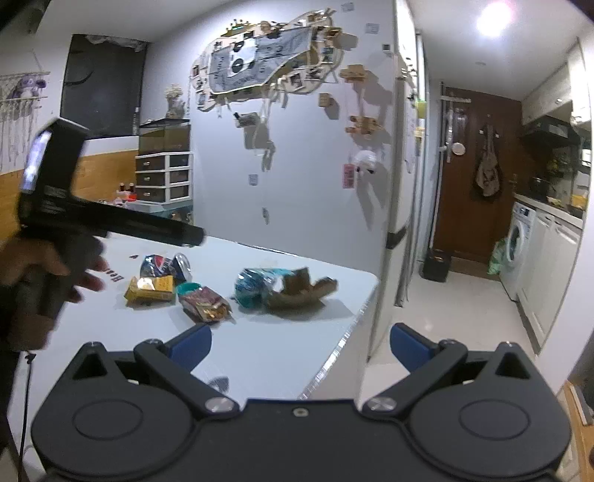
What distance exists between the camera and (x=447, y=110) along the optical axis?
2.28m

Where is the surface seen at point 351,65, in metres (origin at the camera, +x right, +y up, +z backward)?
(0.193, 0.786, -0.918)

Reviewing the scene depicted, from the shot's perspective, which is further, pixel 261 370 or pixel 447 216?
pixel 447 216

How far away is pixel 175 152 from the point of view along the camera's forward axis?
135.8cm

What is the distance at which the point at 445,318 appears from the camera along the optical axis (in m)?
1.75

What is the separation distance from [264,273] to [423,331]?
1507 mm

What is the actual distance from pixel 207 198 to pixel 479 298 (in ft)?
7.32

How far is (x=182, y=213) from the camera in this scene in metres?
1.53

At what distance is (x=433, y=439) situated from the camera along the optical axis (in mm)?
42

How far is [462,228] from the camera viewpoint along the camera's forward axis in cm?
269.0

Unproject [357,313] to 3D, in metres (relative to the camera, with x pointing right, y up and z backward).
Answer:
(0.091, -0.095, -0.461)

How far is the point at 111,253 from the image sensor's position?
2.233 ft

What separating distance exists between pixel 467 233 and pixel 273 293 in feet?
9.59

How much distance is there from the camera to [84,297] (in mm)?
439

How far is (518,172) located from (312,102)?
2596 mm

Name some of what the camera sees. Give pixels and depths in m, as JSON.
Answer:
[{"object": "counter", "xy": [278, 352], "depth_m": 0.361}, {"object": "crushed can", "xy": [165, 265], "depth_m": 0.550}, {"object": "teal cap", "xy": [188, 287], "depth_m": 0.495}, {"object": "red packet", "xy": [206, 304], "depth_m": 0.415}, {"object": "yellow foil packet", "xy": [150, 291], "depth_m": 0.443}, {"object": "paper bag", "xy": [301, 291], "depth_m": 0.467}]

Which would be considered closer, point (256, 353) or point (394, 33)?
point (256, 353)

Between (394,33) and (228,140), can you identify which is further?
(228,140)
